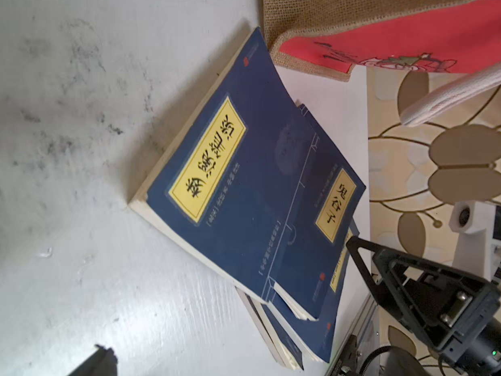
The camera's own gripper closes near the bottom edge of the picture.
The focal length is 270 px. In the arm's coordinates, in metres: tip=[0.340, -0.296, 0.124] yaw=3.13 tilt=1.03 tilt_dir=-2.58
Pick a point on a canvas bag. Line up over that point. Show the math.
Canvas bag: pixel (495, 24)
Going straight down, the gripper lands at: (105, 305)
Error right in the image ≈ 0.201 m
Error up in the image ≈ 0.185 m
Image right, in the arm's axes = (cos(yaw), sin(yaw)) = (cos(3.13), sin(3.13)) = (-1.000, 0.012)
Image up, in the arm's axes = (-sin(yaw), cos(yaw)) = (-0.012, -1.000)
Move = error right × image right + error up × image up = 0.201 × (-1.000, 0.012) + 0.185 × (-0.012, -1.000) = (-0.203, -0.183) m
Target = tip + move = (0.340, -0.296) + (-0.203, -0.183) = (0.137, -0.479) m
Distance to move = √((-0.203)² + (-0.183)²) = 0.273 m
Lined up to begin with (within 0.02 m)? 0.273 ≥ 0.02, so no
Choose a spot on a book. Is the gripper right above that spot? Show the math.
Book: pixel (226, 191)
Going straight down, the gripper lands at: (105, 305)
Error right in the image ≈ 0.076 m
Error up in the image ≈ 0.065 m
Image right, in the arm's axes = (cos(yaw), sin(yaw)) = (cos(3.13), sin(3.13)) = (-1.000, 0.012)
Image up, in the arm's axes = (-sin(yaw), cos(yaw)) = (-0.012, -1.000)
Move = error right × image right + error up × image up = 0.076 × (-1.000, 0.012) + 0.065 × (-0.012, -1.000) = (-0.077, -0.064) m
Target = tip + move = (0.340, -0.296) + (-0.077, -0.064) = (0.263, -0.360) m
Distance to move = √((-0.077)² + (-0.064)²) = 0.100 m
Lined up (within 0.02 m)? 0.100 ≥ 0.02, so no
